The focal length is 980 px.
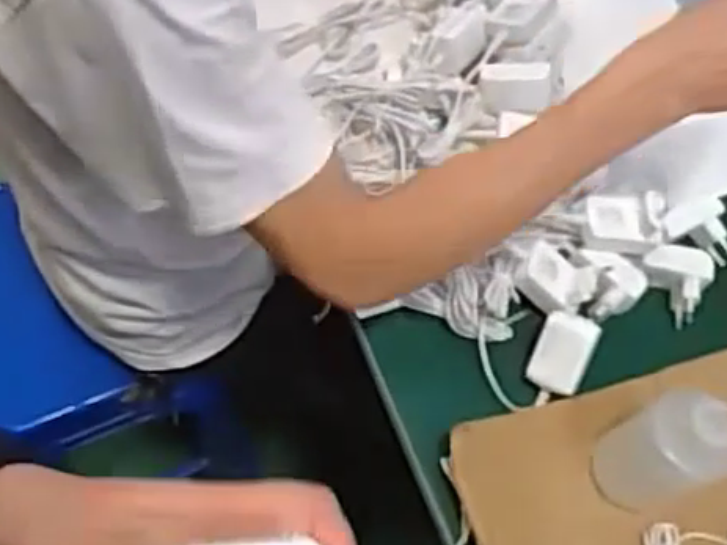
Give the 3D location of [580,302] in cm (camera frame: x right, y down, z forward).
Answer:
(16.6, 2.4, 78.9)

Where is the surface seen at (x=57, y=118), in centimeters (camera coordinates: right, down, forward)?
(-18.1, -9.1, 56.5)

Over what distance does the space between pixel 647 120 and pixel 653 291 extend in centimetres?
23.5

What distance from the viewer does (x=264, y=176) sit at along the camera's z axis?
58.9 centimetres

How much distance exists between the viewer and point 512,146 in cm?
63.4

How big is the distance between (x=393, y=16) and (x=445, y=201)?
34.3 cm

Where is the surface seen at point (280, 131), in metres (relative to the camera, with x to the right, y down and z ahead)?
(-0.050, -0.084, 0.586)

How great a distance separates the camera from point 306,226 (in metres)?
0.614

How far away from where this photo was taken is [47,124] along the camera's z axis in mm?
571

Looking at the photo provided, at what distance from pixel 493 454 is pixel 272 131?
31.2 centimetres

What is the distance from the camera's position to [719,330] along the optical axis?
0.853 m

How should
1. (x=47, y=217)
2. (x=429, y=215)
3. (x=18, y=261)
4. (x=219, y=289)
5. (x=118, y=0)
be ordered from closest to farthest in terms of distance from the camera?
(x=118, y=0) → (x=429, y=215) → (x=47, y=217) → (x=219, y=289) → (x=18, y=261)

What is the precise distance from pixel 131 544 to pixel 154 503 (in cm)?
1.6

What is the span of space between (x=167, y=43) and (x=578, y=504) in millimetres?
473

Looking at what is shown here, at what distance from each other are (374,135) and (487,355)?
202 mm

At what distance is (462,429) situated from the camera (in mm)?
722

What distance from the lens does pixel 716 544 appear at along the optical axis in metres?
0.752

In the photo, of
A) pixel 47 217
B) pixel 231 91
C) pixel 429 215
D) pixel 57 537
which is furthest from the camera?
pixel 47 217

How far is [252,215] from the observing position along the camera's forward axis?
0.596 meters

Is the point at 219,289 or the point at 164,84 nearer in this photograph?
the point at 164,84

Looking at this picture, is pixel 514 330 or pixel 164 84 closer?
pixel 164 84

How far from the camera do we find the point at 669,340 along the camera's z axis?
0.859m

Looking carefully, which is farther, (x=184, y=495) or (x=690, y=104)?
(x=690, y=104)
